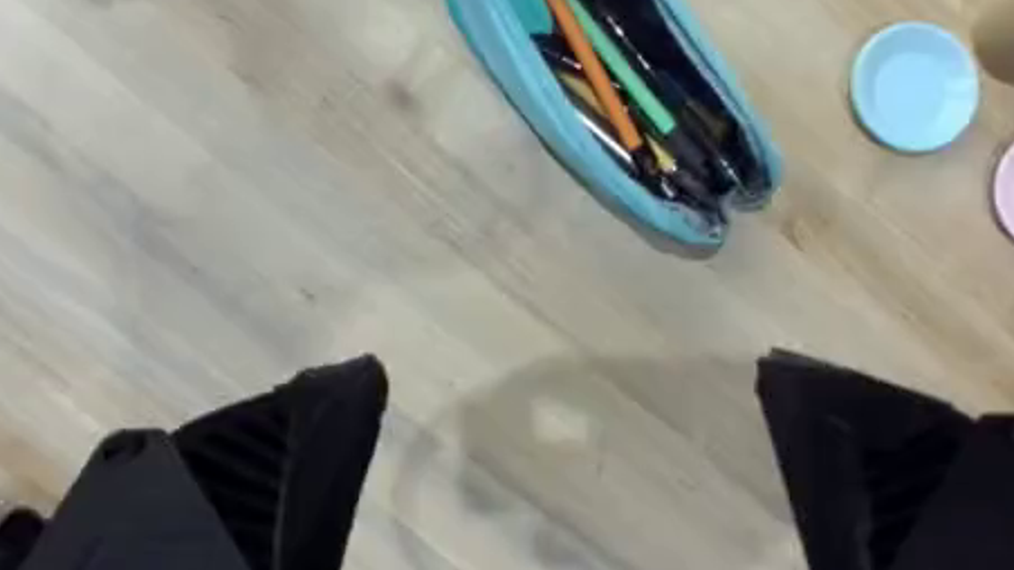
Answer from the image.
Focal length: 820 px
### I'd like to know the width of the light-blue dish located at column 911, row 72.
7.9 cm

### Report the depth value at the light-blue dish located at column 911, row 72.
50.6 cm

### If I'm looking through this camera, how far away is the bag?
47.1 cm

